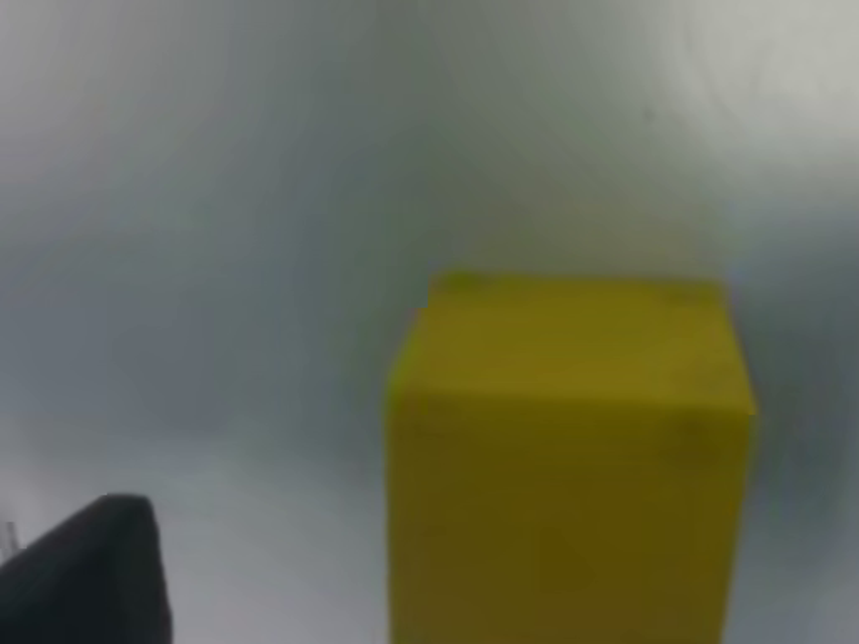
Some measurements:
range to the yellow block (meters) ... 0.128
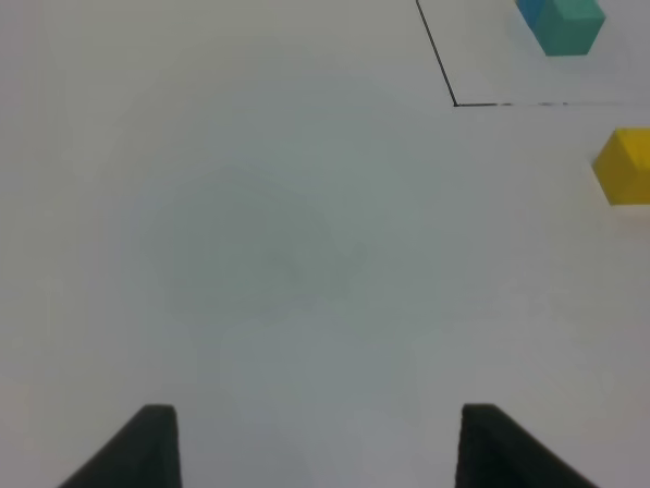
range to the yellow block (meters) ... 0.471
